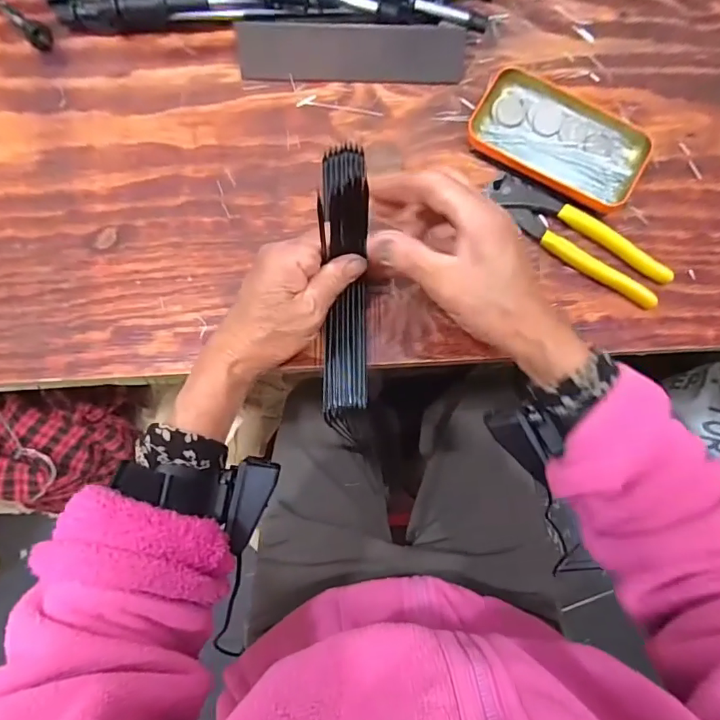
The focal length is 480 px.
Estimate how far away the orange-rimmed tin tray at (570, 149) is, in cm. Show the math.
Edge pixels: (479, 101), (637, 181)
Actual size parallel to the image plane ≈ 14.8 cm
Apparent size = sqrt((637 - 479)^2 + (181 - 101)^2) = 177 px
Depth = focal length * actual size / apparent size = 480 * 14.8 / 177 = 40.1 cm
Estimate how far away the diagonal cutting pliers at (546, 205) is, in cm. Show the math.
Edge pixels: (494, 181), (666, 284)
Actual size parallel to the image plane ≈ 16.5 cm
Apparent size = sqrt((666 - 494)^2 + (284 - 181)^2) = 200 px
Depth = focal length * actual size / apparent size = 480 * 16.5 / 200 = 39.6 cm
